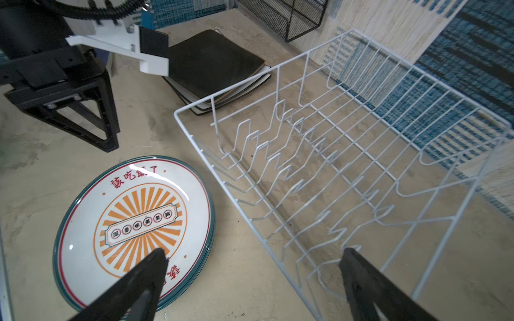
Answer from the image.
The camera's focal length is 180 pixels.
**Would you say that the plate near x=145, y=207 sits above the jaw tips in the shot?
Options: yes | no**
yes

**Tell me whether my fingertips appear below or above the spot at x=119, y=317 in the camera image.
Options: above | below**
above

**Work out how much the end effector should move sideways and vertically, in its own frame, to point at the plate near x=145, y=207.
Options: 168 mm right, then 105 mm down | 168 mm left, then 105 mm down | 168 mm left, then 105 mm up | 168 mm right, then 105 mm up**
168 mm left, then 105 mm down

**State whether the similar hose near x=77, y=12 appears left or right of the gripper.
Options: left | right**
left

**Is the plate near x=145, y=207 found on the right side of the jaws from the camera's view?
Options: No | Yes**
No

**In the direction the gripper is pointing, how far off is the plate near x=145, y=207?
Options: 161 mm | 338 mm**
161 mm

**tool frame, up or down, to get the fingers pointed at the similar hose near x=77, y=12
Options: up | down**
up

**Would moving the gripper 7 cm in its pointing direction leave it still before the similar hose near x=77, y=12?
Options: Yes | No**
Yes

